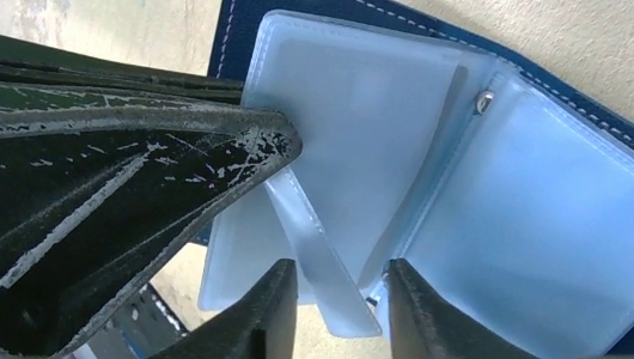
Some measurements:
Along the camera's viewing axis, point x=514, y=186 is 13.6cm out.
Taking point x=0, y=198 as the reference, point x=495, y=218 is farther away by 4.4cm.
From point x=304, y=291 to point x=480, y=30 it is 9.3cm.
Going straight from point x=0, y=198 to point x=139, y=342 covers 29.9cm.
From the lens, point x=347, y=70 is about 12.4cm away.
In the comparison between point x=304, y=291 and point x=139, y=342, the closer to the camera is point x=304, y=291.
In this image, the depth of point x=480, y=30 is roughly 14.6cm.
